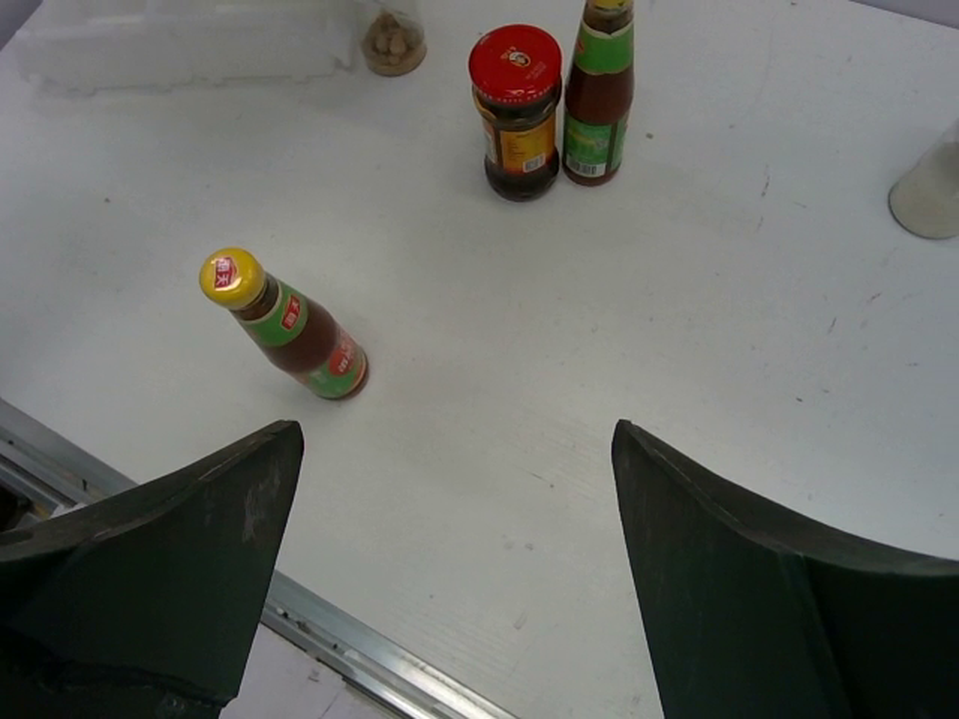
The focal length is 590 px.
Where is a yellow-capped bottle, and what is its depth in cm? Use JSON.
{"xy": [301, 337], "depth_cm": 37.8}
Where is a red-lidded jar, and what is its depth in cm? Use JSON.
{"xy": [517, 60], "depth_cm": 40.8}
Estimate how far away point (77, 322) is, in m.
0.541
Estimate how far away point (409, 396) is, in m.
0.484
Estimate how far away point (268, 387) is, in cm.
50.0
